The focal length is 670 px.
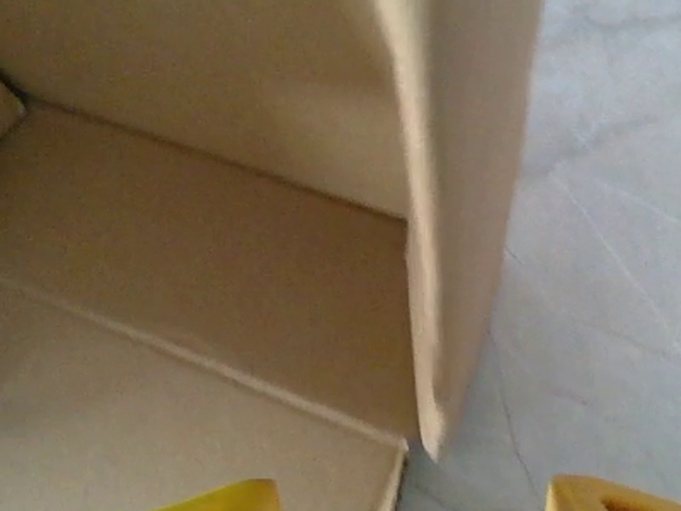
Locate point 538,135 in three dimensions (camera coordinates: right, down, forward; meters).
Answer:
(0.050, -0.030, 0.164)

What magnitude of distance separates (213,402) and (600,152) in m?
0.112

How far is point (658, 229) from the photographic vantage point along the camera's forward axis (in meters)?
0.148

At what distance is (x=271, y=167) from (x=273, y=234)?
0.056 ft

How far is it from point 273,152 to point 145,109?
3.5 centimetres

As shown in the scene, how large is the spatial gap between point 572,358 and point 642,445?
0.024 metres

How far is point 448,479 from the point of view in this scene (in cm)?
15.2

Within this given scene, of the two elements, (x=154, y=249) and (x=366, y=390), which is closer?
(x=366, y=390)

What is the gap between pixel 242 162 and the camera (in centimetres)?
17.7

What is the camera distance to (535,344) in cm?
15.2

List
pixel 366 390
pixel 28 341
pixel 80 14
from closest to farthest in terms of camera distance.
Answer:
pixel 80 14 < pixel 366 390 < pixel 28 341

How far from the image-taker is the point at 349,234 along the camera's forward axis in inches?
6.72

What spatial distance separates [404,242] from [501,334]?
0.033 meters

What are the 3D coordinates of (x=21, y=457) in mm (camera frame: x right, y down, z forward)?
(-79, 50, 172)

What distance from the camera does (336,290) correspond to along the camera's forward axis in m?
0.168

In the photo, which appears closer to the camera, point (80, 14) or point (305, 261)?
point (80, 14)

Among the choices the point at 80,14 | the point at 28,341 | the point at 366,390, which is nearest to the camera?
the point at 80,14

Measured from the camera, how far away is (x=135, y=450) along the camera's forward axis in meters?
0.167

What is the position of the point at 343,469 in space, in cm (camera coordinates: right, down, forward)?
(0.1, 5.0, 15.6)

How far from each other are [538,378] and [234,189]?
0.301 ft

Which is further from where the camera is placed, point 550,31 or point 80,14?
point 550,31

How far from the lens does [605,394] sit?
0.144 metres

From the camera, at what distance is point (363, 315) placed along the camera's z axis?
0.540ft
